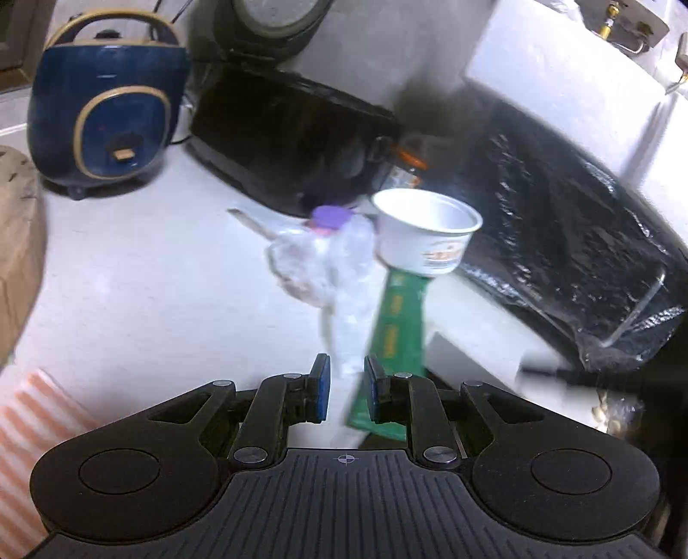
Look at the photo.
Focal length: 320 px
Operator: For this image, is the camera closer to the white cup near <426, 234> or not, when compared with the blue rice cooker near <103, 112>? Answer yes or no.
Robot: no
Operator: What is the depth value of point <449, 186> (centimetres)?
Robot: I'd say 45.1 cm.
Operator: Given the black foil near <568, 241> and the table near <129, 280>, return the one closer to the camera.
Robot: The table, I think.
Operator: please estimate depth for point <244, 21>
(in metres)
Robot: About 0.384 m from the camera.
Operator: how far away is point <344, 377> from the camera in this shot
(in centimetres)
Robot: It's 25.9 cm away.
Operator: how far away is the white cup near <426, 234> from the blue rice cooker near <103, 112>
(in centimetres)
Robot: About 37.9 cm.
